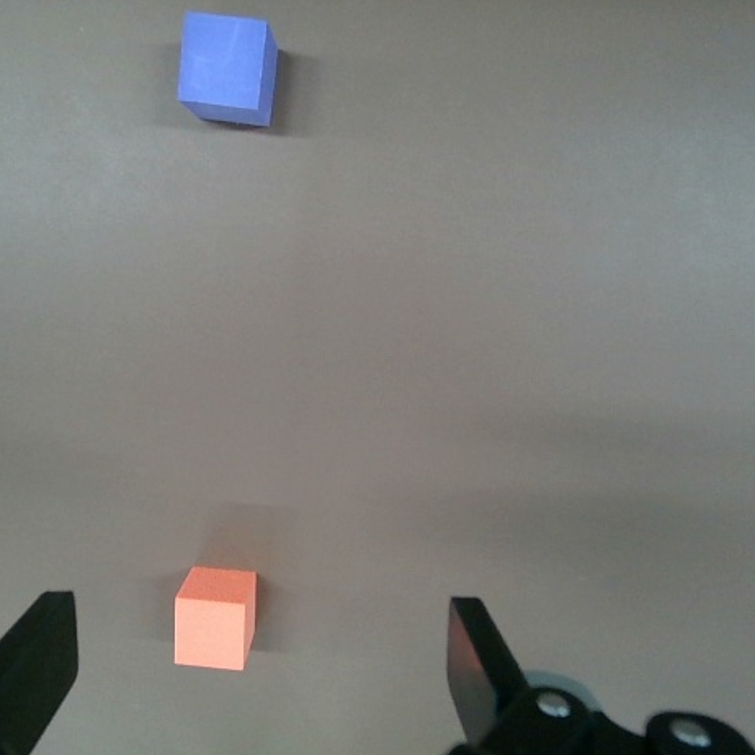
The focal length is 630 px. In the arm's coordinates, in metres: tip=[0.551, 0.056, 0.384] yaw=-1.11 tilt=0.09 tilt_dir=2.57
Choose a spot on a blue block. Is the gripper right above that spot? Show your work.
Blue block: pixel (227, 72)
Going straight down, the gripper lands at: (328, 374)
Offset right in the image ≈ -0.065 m
Offset up in the image ≈ 0.228 m
Image right, in the arm's axes = (cos(yaw), sin(yaw)) = (cos(-1.11), sin(-1.11)) = (0.445, -0.896)
Image up, in the arm's axes = (-sin(yaw), cos(yaw)) = (0.896, 0.445)
Move = offset right × image right + offset up × image up = -0.065 × (0.445, -0.896) + 0.228 × (0.896, 0.445) = (0.175, 0.160) m
Goal = tip + move = (0.551, 0.056) + (0.175, 0.160) = (0.726, 0.216) m
Length of the move = √(0.175² + 0.160²) = 0.237 m
Lined up (within 0.02 m)? 0.237 ≥ 0.02, so no
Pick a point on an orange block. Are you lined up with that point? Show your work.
Orange block: pixel (216, 597)
Going straight down, the gripper lands at: (328, 374)
Offset right in the image ≈ -0.096 m
Offset up in the image ≈ -0.187 m
Image right, in the arm's axes = (cos(yaw), sin(yaw)) = (cos(-1.11), sin(-1.11)) = (0.445, -0.896)
Image up, in the arm's axes = (-sin(yaw), cos(yaw)) = (0.896, 0.445)
Move = offset right × image right + offset up × image up = -0.096 × (0.445, -0.896) + (-0.187) × (0.896, 0.445) = (-0.210, 0.003) m
Goal = tip + move = (0.551, 0.056) + (-0.210, 0.003) = (0.341, 0.059) m
Length of the move = √((-0.210)² + 0.003²) = 0.210 m
Lined up (within 0.02 m)? 0.210 ≥ 0.02, so no
